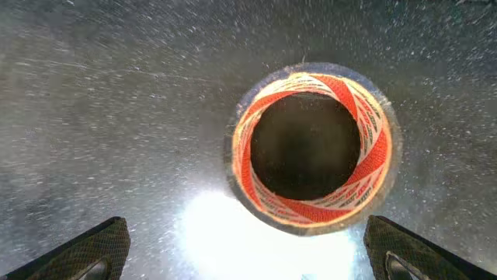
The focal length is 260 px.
Is the tape roll at (x=320, y=216) less than 9 cm from where the fingers end? Format: JSON
Answer: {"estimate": true}
